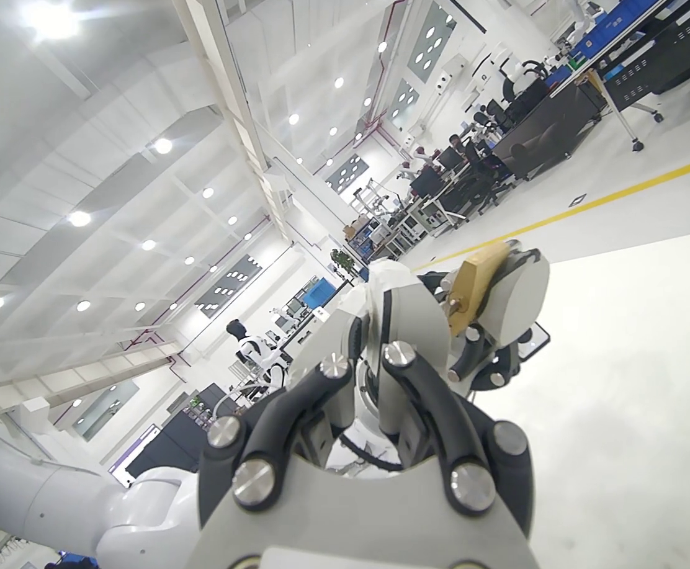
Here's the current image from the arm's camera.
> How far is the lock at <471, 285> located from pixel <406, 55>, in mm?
7289 mm
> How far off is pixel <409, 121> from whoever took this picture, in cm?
622.9 cm
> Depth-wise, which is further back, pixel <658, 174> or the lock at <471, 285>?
pixel <658, 174>
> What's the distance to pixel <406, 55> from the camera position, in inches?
222.7 in
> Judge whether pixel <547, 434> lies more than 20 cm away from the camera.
yes
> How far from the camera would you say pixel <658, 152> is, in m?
1.789 m
